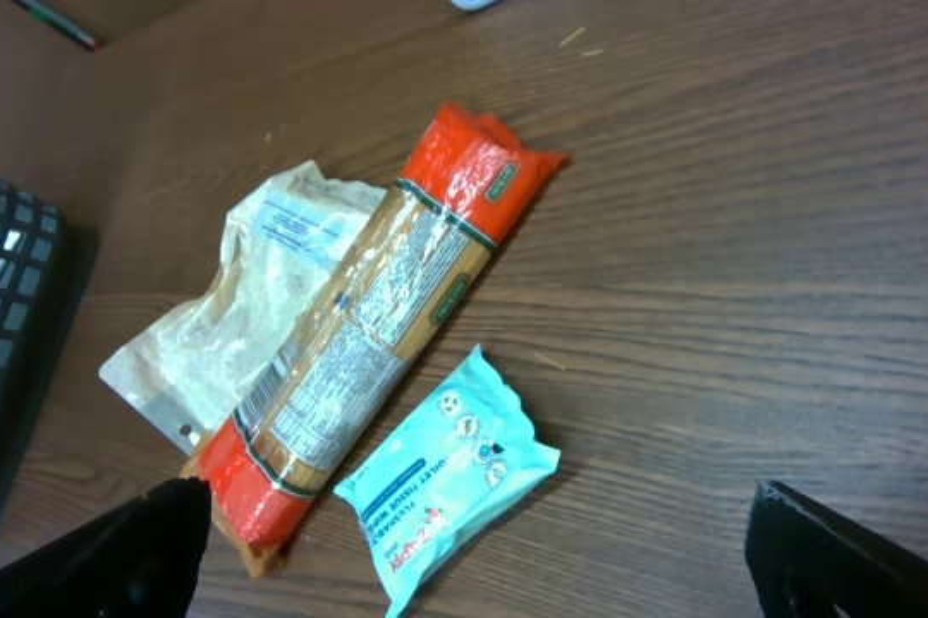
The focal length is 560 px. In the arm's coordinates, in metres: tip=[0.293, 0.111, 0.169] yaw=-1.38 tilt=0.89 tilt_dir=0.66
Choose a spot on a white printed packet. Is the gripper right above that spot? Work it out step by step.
White printed packet: pixel (457, 462)
Spot straight below the gripper: (676, 505)
Offset right in the picture ~ -0.097 m
Offset up in the picture ~ 0.019 m
Picture right, in the arm's axes = (cos(yaw), sin(yaw)) = (cos(-1.38), sin(-1.38)) = (0.190, -0.982)
Picture up, in the arm's axes = (-sin(yaw), cos(yaw)) = (0.982, 0.190)
Move = offset right * picture right + offset up * picture up = -0.097 * (0.190, -0.982) + 0.019 * (0.982, 0.190) = (0.000, 0.099) m
Goal = tip + move = (0.293, 0.111) + (0.000, 0.099) = (0.293, 0.210) m
Length of the move = sqrt(0.000**2 + 0.099**2) = 0.099 m
Lined up (within 0.02 m)? 0.099 >= 0.02, so no
